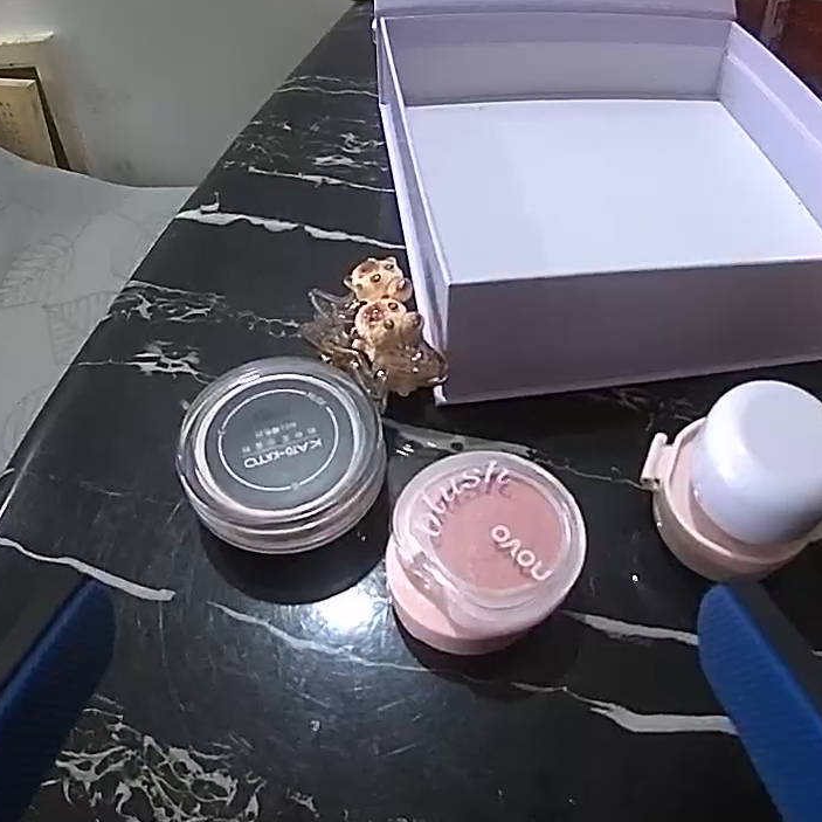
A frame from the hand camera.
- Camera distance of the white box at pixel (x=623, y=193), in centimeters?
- I'd say 34.3 cm.
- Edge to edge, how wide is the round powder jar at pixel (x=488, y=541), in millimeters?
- Just about 53 mm.
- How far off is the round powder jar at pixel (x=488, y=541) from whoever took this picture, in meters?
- Its depth is about 0.194 m.
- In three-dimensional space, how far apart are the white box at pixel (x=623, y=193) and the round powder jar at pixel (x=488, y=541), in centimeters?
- About 21.9 cm.
